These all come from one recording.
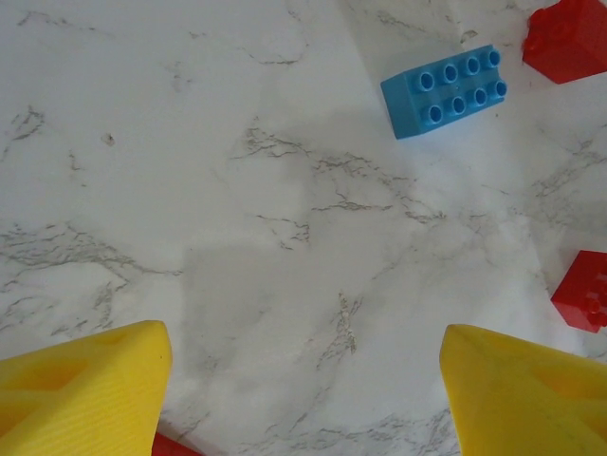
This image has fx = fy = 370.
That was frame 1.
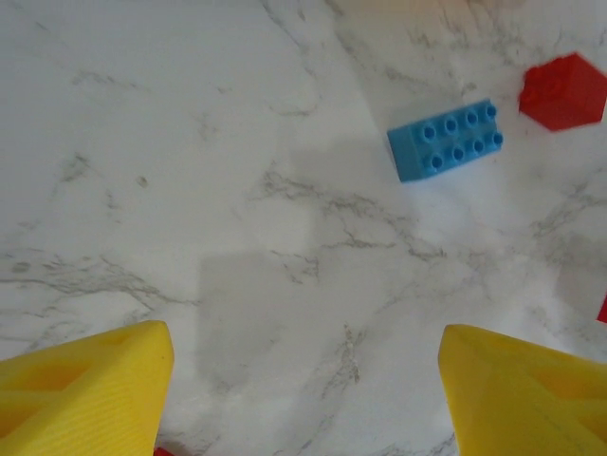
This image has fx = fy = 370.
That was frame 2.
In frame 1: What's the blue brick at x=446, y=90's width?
~0.030 m
